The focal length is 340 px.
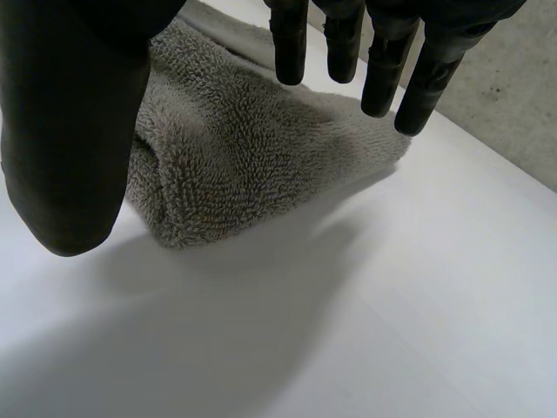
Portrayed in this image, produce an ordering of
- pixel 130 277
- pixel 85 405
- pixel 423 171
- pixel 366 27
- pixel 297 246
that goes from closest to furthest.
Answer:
pixel 85 405, pixel 130 277, pixel 297 246, pixel 423 171, pixel 366 27

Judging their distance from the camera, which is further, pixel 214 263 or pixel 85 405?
pixel 214 263

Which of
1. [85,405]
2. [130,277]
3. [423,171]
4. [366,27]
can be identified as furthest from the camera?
[366,27]

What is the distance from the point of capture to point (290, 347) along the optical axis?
0.236 metres

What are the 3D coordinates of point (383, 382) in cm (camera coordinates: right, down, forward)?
(7.6, 12.5, 24.1)

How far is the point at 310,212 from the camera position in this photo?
327 mm

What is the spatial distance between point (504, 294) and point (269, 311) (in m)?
0.250

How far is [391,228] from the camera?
0.349 meters

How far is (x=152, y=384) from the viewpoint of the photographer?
19.8 centimetres

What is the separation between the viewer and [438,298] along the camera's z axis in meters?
0.308

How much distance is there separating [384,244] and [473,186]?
0.217m

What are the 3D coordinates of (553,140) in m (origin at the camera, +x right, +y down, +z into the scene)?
(0.434, -0.103, 0.531)

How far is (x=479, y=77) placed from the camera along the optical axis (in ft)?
1.859

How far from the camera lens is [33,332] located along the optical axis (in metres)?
0.196

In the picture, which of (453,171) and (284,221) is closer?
(284,221)

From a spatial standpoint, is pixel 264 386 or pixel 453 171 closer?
pixel 264 386

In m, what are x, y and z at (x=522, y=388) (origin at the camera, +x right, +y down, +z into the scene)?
(0.200, 0.148, 0.275)

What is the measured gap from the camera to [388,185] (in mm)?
395

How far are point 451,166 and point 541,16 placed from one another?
0.881 feet

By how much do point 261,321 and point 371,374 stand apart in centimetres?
8.7

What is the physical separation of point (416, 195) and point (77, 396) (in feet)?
1.200

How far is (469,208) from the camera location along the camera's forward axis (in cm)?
41.9

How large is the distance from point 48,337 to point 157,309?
2.41 inches
